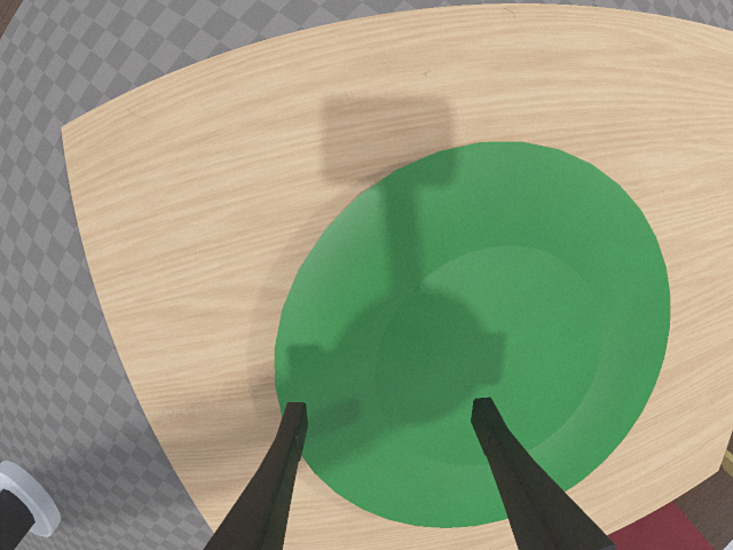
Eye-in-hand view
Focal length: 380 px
The straight-line distance between pixel (304, 108) and the plate @ (467, 320) is 0.137 metres.
Seen from the camera, the plate @ (467, 320) lies at a depth of 0.195 metres.
Measured from the camera, pixel (432, 457) is 0.215 metres away.
